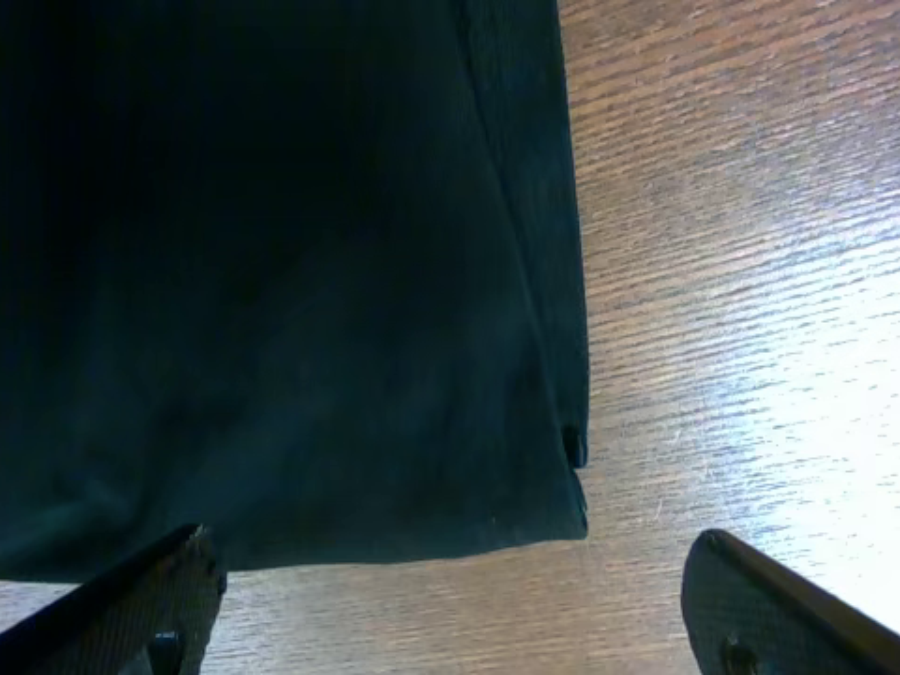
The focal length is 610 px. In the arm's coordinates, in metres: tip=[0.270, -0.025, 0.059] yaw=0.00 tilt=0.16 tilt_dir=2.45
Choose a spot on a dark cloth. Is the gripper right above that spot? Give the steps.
Dark cloth: at (220, 287)
Going straight down, the gripper lands at: (483, 387)
Gap right in the image ≈ -0.071 m
Gap up in the image ≈ 0.023 m
Image right, in the arm's axes = (cos(yaw), sin(yaw)) = (cos(0.00), sin(0.00)) = (1.000, 0.000)
Image up, in the arm's axes = (-sin(yaw), cos(yaw)) = (0.000, 1.000)
Move = gap right × image right + gap up × image up = -0.071 × (1.000, 0.000) + 0.023 × (0.000, 1.000) = (-0.071, 0.023) m
Goal = tip + move = (0.270, -0.025) + (-0.071, 0.023) = (0.199, -0.002) m
Length of the move = √((-0.071)² + 0.023²) = 0.075 m
Lined up (within 0.02 m)? 0.075 ≥ 0.02, so no
